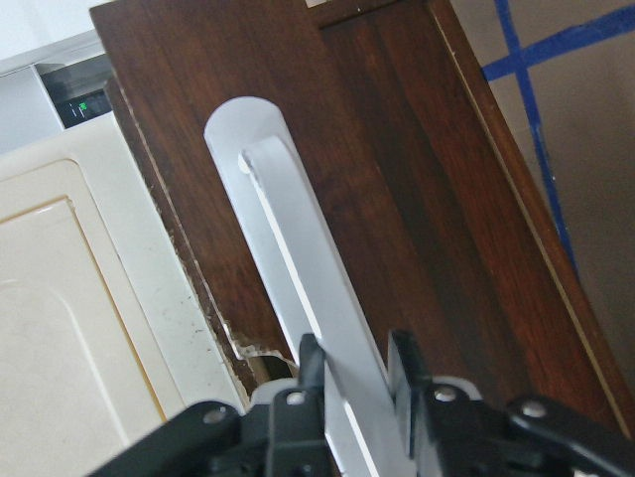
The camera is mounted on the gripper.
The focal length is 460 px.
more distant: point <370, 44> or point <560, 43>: point <370, 44>
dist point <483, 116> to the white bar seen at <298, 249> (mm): 190
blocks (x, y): Not found.
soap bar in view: No.
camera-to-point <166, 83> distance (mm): 167
